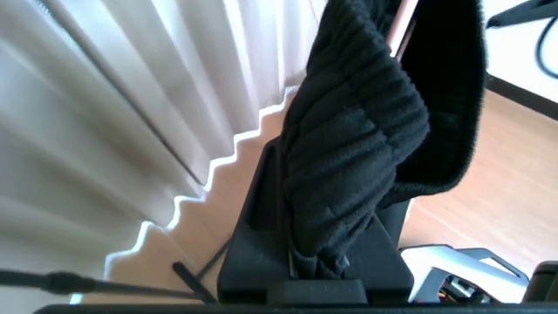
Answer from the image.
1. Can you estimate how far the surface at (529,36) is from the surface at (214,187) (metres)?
About 1.639 m, straight-line.
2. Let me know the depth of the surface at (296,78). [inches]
Looks like 57.1 in.
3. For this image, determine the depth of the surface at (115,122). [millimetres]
It's 823 mm away.
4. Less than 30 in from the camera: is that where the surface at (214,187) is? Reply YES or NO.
NO.
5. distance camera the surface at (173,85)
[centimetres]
Its depth is about 89.4 cm.
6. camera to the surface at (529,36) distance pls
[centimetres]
Looks like 129.7 cm.
